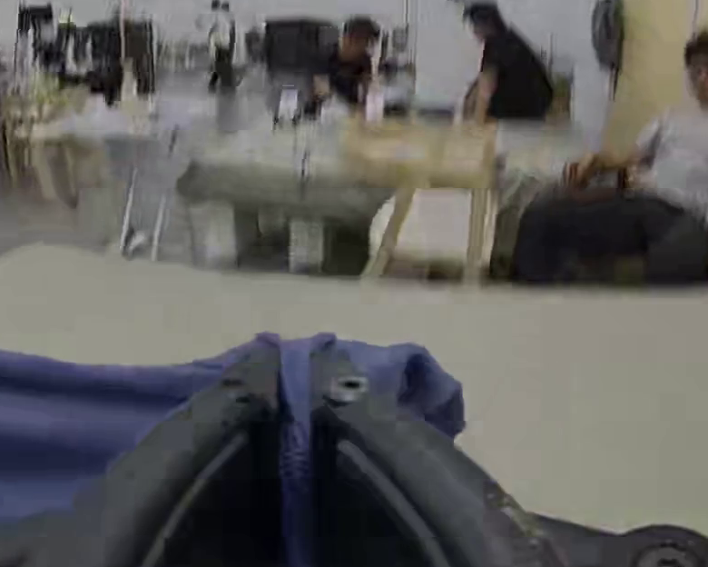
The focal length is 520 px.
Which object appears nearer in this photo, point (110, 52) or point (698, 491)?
point (698, 491)

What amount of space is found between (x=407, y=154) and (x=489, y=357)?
64.1 centimetres

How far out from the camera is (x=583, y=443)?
695mm

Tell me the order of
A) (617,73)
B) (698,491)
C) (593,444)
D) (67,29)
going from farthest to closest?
(67,29) → (617,73) → (593,444) → (698,491)

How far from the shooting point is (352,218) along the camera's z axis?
80.00 inches

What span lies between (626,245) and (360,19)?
2361mm

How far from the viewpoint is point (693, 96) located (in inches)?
60.10

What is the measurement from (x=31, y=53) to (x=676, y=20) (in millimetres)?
5686

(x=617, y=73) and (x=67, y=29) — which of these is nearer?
(x=617, y=73)

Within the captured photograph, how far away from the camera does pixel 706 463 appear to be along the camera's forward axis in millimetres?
614

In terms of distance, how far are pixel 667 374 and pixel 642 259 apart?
28.54 inches

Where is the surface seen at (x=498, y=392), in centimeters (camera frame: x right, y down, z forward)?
(23.0, 18.2, 81.4)

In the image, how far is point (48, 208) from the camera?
2.886 meters

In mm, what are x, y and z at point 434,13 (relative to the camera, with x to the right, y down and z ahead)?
(1066, -3286, 5725)

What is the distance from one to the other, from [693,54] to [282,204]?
1679mm

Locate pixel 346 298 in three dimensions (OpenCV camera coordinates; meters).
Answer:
(-0.015, 0.032, 1.074)

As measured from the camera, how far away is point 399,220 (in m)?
1.385

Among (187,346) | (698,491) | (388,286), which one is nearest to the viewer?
(698,491)

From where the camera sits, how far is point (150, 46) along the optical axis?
22.047 ft

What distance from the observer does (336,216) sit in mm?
2038

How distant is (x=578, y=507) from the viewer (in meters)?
0.595

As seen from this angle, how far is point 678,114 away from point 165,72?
7404 mm

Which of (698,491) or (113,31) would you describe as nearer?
(698,491)
